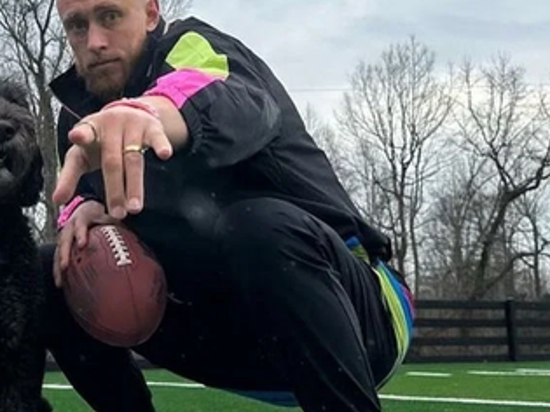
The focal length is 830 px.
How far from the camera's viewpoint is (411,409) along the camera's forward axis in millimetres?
6063

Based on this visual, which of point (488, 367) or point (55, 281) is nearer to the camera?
point (55, 281)

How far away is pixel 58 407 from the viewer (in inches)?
244

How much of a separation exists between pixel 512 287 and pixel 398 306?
3426cm

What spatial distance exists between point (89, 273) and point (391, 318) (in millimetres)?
744

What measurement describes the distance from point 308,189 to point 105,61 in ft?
2.10

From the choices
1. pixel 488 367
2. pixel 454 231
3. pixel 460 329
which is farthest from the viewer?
pixel 454 231

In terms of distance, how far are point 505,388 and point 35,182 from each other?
749 cm

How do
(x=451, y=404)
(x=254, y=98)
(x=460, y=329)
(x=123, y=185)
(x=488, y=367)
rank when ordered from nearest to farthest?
1. (x=123, y=185)
2. (x=254, y=98)
3. (x=451, y=404)
4. (x=488, y=367)
5. (x=460, y=329)

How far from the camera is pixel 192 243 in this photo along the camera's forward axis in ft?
6.35

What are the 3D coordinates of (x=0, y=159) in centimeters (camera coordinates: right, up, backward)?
(-76, 13, -223)

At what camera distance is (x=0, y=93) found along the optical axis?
2.40m

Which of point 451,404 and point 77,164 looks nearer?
point 77,164

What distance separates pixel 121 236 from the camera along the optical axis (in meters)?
1.99

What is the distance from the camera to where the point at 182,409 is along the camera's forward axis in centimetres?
606

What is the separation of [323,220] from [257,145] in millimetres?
432

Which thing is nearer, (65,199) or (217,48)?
(65,199)

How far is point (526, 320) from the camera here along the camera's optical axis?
63.4 ft

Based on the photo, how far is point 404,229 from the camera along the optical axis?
3291 centimetres

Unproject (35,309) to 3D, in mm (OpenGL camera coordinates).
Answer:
(-623, -271, -2106)

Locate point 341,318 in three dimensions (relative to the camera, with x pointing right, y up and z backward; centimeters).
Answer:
(13, -23, -171)

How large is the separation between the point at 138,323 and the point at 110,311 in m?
0.08

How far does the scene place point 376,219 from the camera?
33661 mm
